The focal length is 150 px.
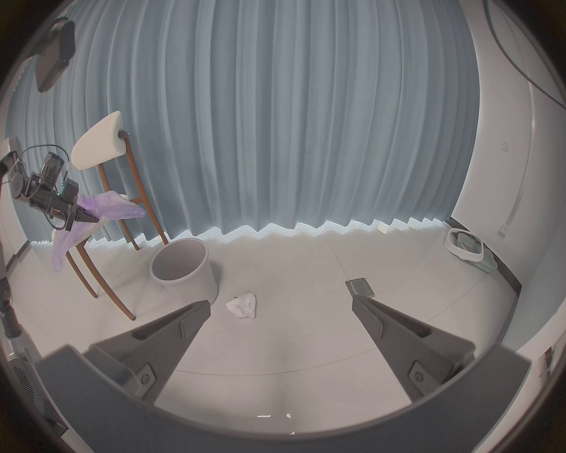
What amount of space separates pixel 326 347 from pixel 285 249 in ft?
1.783

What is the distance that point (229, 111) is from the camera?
62.9 centimetres

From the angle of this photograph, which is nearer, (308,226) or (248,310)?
(248,310)

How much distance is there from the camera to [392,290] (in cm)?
62.1

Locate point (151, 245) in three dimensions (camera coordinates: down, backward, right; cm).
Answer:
(12.8, -85.9, -90.8)

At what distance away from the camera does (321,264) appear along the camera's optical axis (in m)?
0.786

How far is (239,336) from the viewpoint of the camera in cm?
47.9

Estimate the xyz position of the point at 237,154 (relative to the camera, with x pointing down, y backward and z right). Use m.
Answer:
(-0.387, -0.770, -0.243)

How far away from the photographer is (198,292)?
0.484 meters

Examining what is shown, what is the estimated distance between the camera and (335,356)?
416 mm

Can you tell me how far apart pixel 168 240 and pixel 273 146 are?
2.948 feet

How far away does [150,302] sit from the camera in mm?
535

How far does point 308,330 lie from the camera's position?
1.652ft

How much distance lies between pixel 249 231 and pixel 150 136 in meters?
0.820

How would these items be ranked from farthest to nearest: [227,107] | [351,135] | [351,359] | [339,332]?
[351,135], [227,107], [339,332], [351,359]

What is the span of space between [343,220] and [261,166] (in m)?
0.640

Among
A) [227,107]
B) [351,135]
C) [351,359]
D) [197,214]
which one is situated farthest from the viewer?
[197,214]

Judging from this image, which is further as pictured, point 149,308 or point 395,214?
point 395,214

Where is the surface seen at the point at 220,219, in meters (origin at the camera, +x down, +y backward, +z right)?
(-0.043, -0.862, -0.365)

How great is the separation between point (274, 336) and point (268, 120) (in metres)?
0.940

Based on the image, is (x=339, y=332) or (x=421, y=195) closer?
(x=339, y=332)

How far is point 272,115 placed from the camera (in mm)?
670

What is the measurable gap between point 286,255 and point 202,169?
672mm
